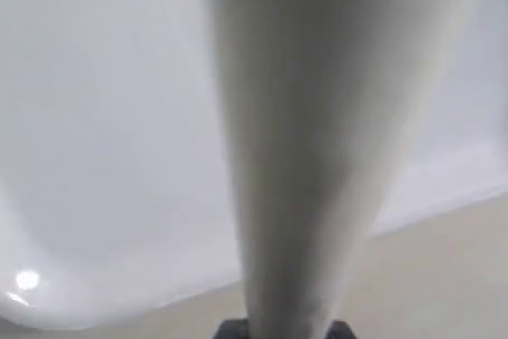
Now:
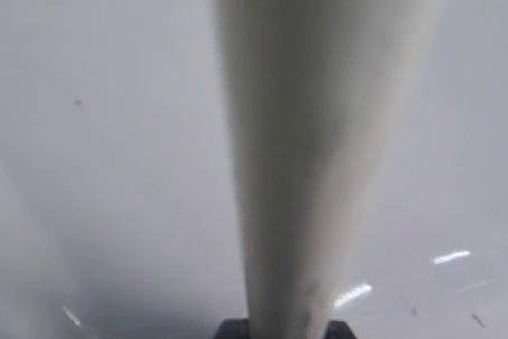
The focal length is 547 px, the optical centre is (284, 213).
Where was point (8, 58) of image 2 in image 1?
out of view
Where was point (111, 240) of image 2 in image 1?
[15, 123]
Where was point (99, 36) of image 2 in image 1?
out of view
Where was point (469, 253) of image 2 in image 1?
hidden
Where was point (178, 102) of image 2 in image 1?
out of view
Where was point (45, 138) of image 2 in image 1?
out of view
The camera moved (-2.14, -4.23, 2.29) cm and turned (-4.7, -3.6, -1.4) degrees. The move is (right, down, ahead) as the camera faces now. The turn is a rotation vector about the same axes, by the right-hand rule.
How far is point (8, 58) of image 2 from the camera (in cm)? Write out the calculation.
In image 1: out of view, so can't triangulate
Depth by eye ≈ 9.5 cm
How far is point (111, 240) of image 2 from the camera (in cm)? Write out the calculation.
In image 1: (15, 123)
Lens distortion: small
Corrected for the turn = (15, 123) rotated by (4.7, 3.6, 1.4) degrees = (55, 73)
Parallax in y = 73 - 240 = -167 px
Pixels from centre = 73 - 213 = -140 px
Depth = (focal length × move down - pixels from centre × move ahead) / parallax = (547 × (-4.23) - (-140) × 2.29) / (-167) = (-2313.81 - (-320.6)) / (-167) = -1993.21 / (-167) = 11.9 cm
